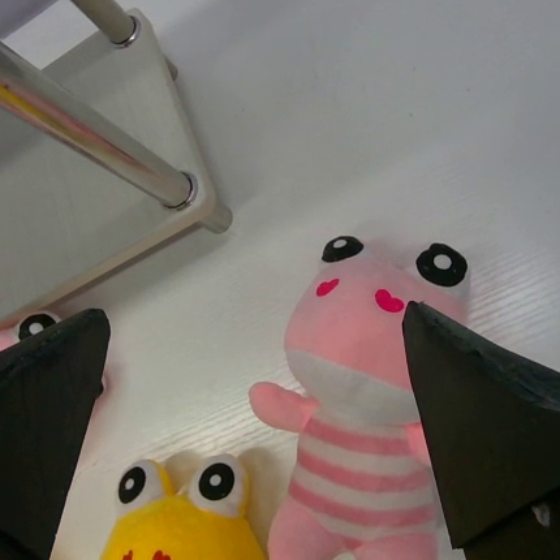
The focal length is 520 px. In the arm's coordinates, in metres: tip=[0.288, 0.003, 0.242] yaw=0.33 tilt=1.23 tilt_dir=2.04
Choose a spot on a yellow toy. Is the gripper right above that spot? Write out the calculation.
Yellow toy: pixel (198, 521)
Spot straight below the gripper: (360, 365)
Offset right in the picture ≈ -0.112 m
Offset up in the picture ≈ -0.083 m
Picture right, in the arm's axes = (cos(yaw), sin(yaw)) = (cos(0.33), sin(0.33)) = (0.946, 0.324)
Picture up, in the arm's axes = (-sin(yaw), cos(yaw)) = (-0.324, 0.946)
Move = offset right × picture right + offset up × picture up = -0.112 × (0.946, 0.324) + (-0.083) × (-0.324, 0.946) = (-0.079, -0.115) m
New position = tip + move = (0.288, 0.003) + (-0.079, -0.115) = (0.209, -0.112) m
Distance to move = √((-0.079)² + (-0.115)²) = 0.140 m
Lined up (within 0.02 m)? 0.140 ≥ 0.02, so no
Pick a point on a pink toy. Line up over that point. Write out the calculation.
Pink toy: pixel (361, 498)
Spot straight below the gripper: (360, 365)
Offset right in the picture ≈ -0.010 m
Offset up in the picture ≈ -0.065 m
Picture right, in the arm's axes = (cos(yaw), sin(yaw)) = (cos(0.33), sin(0.33)) = (0.946, 0.324)
Picture up, in the arm's axes = (-sin(yaw), cos(yaw)) = (-0.324, 0.946)
Move = offset right × picture right + offset up × picture up = -0.010 × (0.946, 0.324) + (-0.065) × (-0.324, 0.946) = (0.012, -0.065) m
New position = tip + move = (0.288, 0.003) + (0.012, -0.065) = (0.300, -0.062) m
Distance to move = √(0.012² + (-0.065)²) = 0.066 m
Lined up already (within 0.02 m)? 0.066 ≥ 0.02, so no
